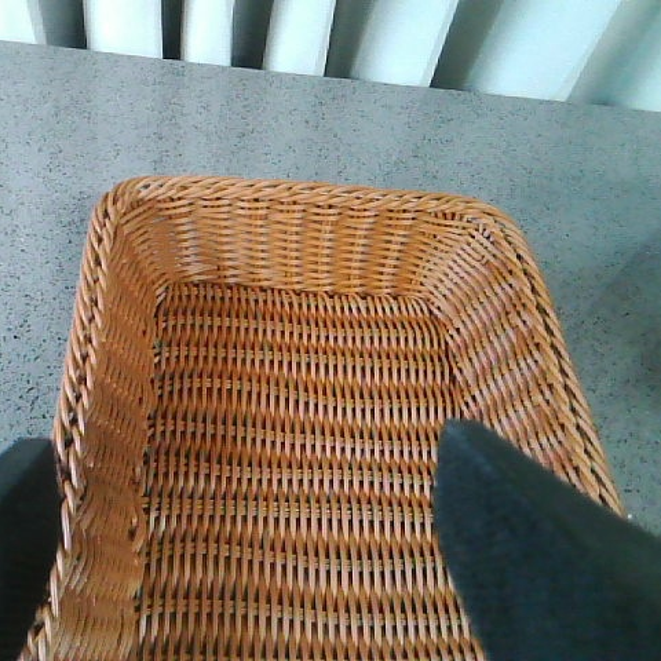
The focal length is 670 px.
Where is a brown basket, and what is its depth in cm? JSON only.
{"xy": [280, 338], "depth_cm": 39.4}
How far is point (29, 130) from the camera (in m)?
0.49
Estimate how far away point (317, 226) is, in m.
0.40
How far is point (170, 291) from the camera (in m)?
0.40
